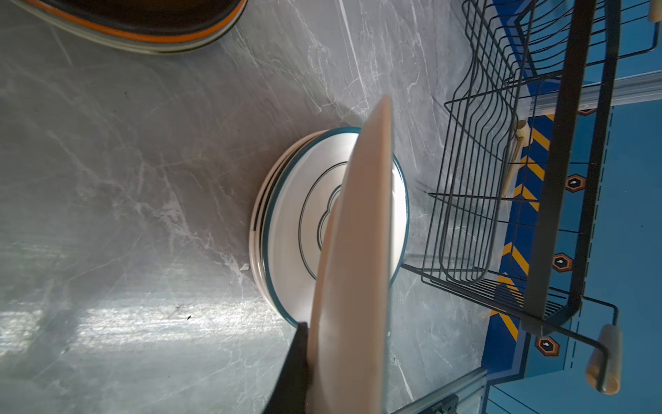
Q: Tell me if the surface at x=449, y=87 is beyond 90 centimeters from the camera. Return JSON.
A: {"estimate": false}
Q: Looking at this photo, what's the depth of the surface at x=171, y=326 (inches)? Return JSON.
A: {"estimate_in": 6.6}
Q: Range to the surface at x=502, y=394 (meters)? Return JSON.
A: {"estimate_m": 0.624}
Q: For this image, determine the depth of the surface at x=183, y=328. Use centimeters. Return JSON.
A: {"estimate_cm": 17.3}
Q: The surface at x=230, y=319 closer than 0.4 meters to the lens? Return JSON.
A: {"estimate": true}
